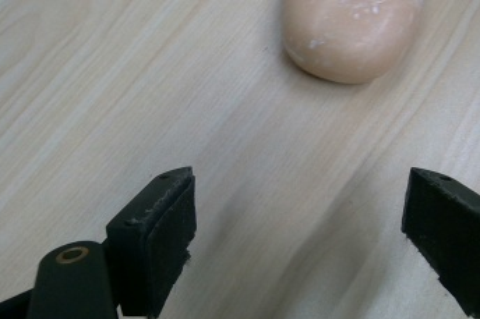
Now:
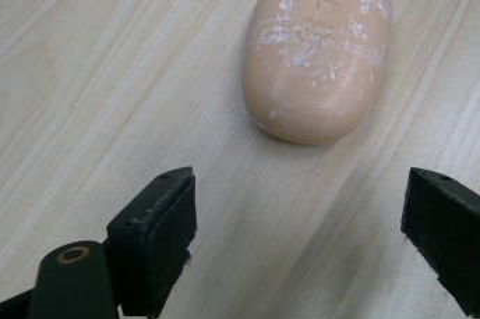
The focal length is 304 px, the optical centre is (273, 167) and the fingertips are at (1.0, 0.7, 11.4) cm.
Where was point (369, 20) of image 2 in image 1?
out of view
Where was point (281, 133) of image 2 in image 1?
[318, 65]
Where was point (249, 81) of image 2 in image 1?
[291, 11]
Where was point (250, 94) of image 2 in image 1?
[291, 24]
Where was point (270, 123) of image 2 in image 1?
[308, 53]
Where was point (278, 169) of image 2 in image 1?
[309, 106]
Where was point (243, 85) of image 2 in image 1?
[283, 18]
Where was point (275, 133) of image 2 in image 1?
[312, 66]
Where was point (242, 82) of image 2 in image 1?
[281, 17]
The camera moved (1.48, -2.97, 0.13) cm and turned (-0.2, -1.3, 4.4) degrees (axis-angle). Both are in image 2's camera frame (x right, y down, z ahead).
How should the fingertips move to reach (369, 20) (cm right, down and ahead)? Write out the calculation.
Match in image 1: out of view, so can't triangulate
Estimated depth ≈ 11.9 cm
Right of the camera = (x - centre x) * depth / focal length = (369 - 273) * 11.9 / 304 = 3.8 cm
Down from the camera = (y - centre y) * depth / focal length = (20 - 167) * 11.9 / 304 = -5.8 cm
From the fingertips = (right, down, depth) - fingertips = (3.8, -5.8, 11.9) - (1.0, 0.7, 11.4) = (2.8, -6.5, 0.5) cm
Would closing now pinch that exact spot? no
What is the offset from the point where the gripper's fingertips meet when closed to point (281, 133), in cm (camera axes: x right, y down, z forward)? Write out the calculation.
Match in image 1: (318, 65)
Lens distortion: small
With the camera's turn undone = (318, 65) rotated by (0.2, 1.3, -4.4) degrees = (317, 60)
Disparity in y = 60 - 133 = -73 px
Pixels from centre = 60 - 167 = -107 px
Depth = (focal length * move down - pixels from centre * move ahead) / disparity = (304 * (-2.97) - (-107) * 0.13) / (-73) = (-902.88 - (-13.91)) / (-73) = -888.97 / (-73) = 12.2 cm
Right of the camera = (x - centre x) * depth / focal length = (281 - 273) * 12.2 / 304 = 0.3 cm
Down from the camera = (y - centre y) * depth / focal length = (133 - 167) * 12.2 / 304 = -1.4 cm
From the fingertips = (right, down, depth) - fingertips = (0.3, -1.4, 12.2) - (1.0, 0.7, 11.4) = (-0.7, -2.1, 0.8) cm
Would closing now pinch that exact spot? maybe
